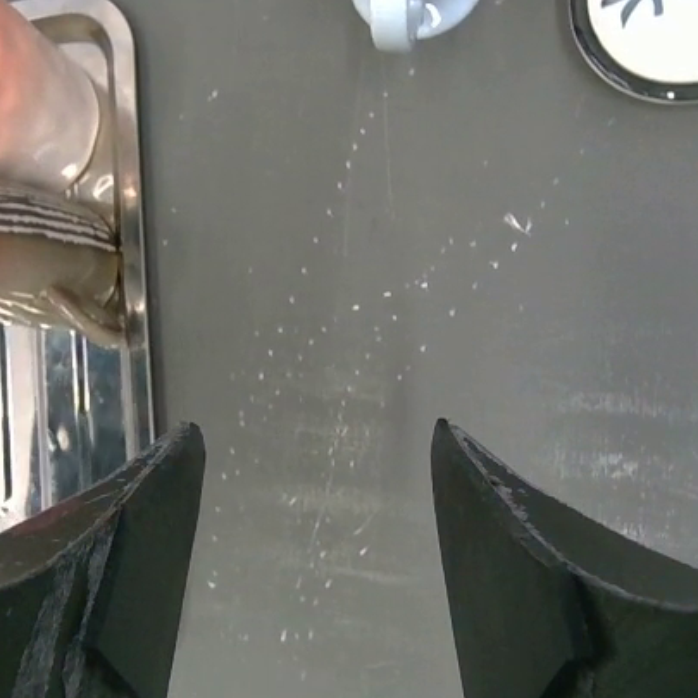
fingertips to the mug located at (21, 255), forward component along the tool axis only? (Unit: inches)
Answer:
5.0 inches.
How far is the tray located at (2, 419) from the end of the gripper fingers? (Unit: inches)
Answer:
10.2 inches.
Give me the fingertip distance to the handle located at (393, 0). (Unit: inches)
Answer:
6.6 inches.
left shift needed to align gripper with the mug located at (21, 255)?
Answer:
Yes.
